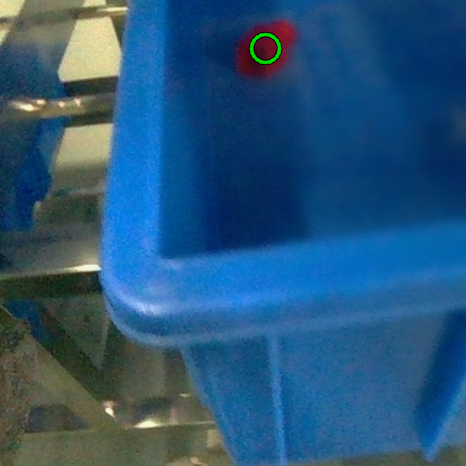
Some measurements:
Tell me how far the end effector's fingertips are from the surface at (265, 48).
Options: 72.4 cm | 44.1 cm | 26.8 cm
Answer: 44.1 cm
